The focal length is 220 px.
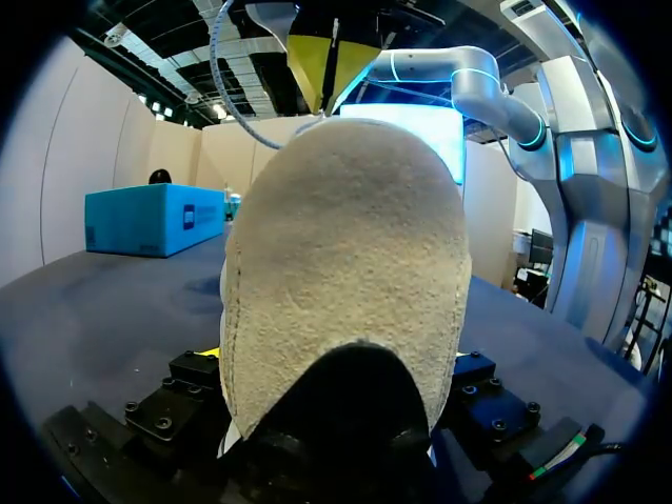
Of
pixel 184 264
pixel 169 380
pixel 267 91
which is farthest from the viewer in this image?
pixel 267 91

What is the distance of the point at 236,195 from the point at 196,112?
444.1cm

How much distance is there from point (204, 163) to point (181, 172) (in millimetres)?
315

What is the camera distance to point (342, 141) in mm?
61

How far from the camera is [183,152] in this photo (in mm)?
1990

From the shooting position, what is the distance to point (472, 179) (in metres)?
2.07

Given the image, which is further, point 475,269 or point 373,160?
point 475,269

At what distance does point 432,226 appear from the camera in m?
0.06

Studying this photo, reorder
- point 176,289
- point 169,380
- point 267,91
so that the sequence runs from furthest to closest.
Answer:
point 267,91 > point 176,289 > point 169,380

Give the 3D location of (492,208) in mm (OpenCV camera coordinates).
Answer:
(1823, -515, 2102)

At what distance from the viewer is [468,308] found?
0.25 meters

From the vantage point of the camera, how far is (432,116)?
142.8cm

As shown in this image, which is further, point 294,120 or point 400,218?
point 294,120

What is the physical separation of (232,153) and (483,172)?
2907mm

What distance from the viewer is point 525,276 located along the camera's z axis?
172.3cm

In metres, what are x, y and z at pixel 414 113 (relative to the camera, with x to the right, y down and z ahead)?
(0.635, -1.129, 1.471)

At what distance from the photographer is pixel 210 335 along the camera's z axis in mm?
151

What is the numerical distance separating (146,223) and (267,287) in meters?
0.43

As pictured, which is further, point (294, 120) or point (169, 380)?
point (294, 120)

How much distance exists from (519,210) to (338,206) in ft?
10.03

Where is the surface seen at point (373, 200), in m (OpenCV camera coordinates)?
(0.011, -0.015, 0.062)

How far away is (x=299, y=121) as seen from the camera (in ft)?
6.98

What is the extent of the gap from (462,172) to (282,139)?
181.8cm
